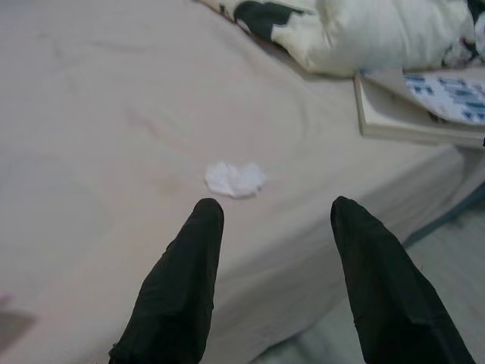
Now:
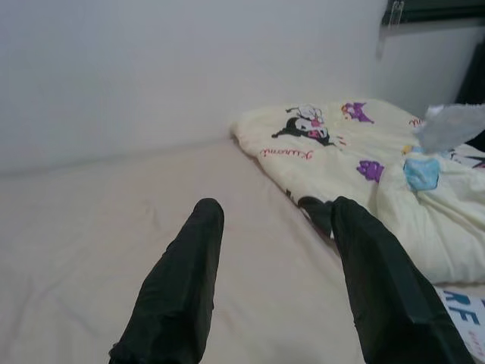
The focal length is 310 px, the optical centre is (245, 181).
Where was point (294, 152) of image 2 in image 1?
out of view
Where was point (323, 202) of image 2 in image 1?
[262, 3]
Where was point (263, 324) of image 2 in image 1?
[193, 123]
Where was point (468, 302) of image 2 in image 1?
[423, 81]
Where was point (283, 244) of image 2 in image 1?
[218, 55]
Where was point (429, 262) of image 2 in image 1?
[382, 36]
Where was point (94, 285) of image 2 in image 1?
out of view
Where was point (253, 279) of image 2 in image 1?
[181, 87]
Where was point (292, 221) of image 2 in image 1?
[228, 36]
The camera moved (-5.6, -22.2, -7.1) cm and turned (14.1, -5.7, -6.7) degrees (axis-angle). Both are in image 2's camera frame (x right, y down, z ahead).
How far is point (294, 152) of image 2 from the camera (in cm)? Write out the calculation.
Match in image 1: out of view, so can't triangulate
Depth ~ 89.5 cm
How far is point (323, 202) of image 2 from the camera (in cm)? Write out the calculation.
Match in image 1: (262, 3)
Lens distortion: small
With the camera's turn undone = (262, 3) rotated by (-14.1, 5.7, 6.7) degrees = (305, 96)
Shift in y = 96 - 202 = -106 px
Pixels from centre = 96 - 181 = -85 px
Depth = (focal length * move down - pixels from centre * move ahead) / shift = (310 * (-22.2) - (-85) * (-7.1)) / (-106) = (-6882 - 603.5) / (-106) = -7485.5 / (-106) = 70.6 cm
